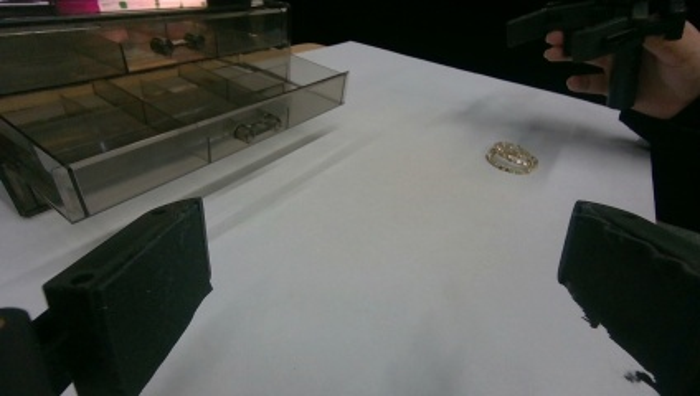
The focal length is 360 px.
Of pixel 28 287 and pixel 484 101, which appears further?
pixel 484 101

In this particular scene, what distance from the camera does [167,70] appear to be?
0.255m

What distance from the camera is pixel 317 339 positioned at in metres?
0.169

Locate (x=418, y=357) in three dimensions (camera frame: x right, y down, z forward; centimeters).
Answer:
(3.2, 7.4, 16.6)

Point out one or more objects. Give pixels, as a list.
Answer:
- gold ring-shaped bracelet (510, 155)

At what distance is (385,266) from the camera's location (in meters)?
0.212

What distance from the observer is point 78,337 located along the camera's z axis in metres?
0.057

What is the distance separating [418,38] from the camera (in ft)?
2.449

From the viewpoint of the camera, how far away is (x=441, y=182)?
29.7 centimetres

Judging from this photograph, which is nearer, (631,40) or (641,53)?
(631,40)

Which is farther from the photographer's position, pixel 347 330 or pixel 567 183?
pixel 567 183

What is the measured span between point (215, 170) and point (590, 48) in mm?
323

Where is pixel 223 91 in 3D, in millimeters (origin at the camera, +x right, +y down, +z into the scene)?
(-106, -90, 300)

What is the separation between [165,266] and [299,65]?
0.976ft

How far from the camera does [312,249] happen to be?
0.218 m

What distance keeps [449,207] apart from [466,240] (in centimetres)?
3.7

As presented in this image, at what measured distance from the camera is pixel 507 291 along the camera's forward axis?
8.09 inches

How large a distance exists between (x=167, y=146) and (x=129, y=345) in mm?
159
